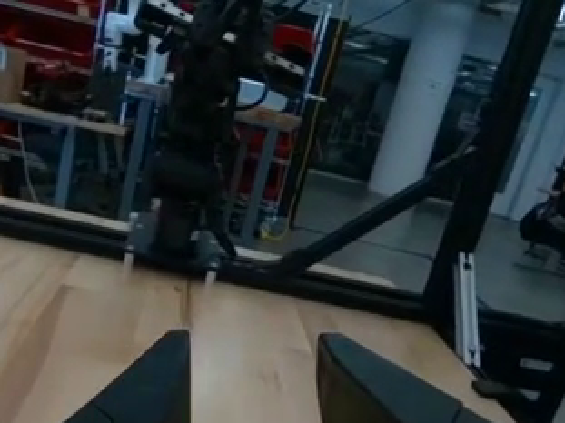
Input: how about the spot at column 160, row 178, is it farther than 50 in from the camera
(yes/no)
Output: no
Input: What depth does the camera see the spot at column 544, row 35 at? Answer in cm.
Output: Somewhere near 74.7 cm.
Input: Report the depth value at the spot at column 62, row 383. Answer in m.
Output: Depth: 0.432 m.
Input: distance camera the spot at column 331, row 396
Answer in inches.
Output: Maybe 3.8 in.
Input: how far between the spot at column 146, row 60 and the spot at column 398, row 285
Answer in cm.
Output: approx 210.5 cm
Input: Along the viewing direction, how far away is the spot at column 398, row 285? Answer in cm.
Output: Depth: 93.2 cm.
